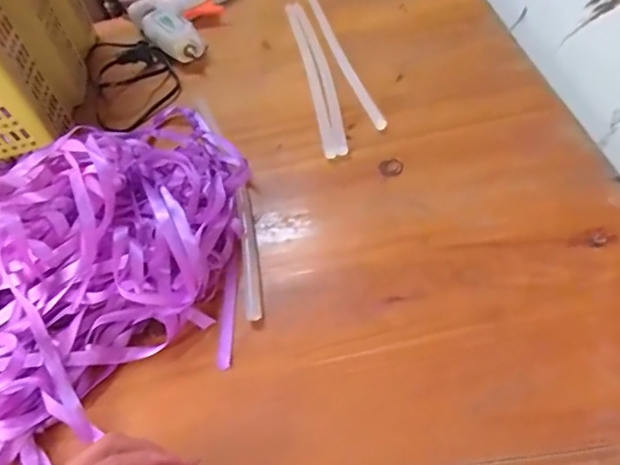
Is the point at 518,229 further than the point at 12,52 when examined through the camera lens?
No

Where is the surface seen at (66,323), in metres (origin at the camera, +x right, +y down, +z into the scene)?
(-0.185, 0.069, 0.362)

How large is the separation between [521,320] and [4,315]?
394mm

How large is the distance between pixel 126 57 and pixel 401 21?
14.11 inches

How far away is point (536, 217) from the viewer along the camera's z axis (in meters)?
0.38

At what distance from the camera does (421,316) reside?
0.34 m

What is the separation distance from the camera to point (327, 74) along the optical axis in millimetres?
543

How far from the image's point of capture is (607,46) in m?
0.56

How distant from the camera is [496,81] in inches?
19.40

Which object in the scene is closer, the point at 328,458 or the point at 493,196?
the point at 328,458

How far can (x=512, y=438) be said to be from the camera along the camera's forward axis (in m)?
0.29

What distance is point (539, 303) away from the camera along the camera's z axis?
339 millimetres

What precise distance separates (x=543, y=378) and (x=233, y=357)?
21.1cm

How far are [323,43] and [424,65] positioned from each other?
0.13m

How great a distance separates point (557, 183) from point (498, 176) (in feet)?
0.15

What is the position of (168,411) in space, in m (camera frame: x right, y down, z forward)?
(-0.099, 0.126, 0.335)

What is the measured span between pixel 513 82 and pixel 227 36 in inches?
14.80

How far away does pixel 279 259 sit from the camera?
0.40 metres

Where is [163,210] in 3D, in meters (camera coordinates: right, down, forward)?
(-0.118, -0.018, 0.386)

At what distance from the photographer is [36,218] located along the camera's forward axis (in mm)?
391

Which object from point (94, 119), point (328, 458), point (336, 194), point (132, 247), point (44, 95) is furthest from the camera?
point (94, 119)

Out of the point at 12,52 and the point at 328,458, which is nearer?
the point at 328,458

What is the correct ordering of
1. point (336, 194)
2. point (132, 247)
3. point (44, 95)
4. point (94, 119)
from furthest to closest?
point (94, 119) → point (44, 95) → point (336, 194) → point (132, 247)
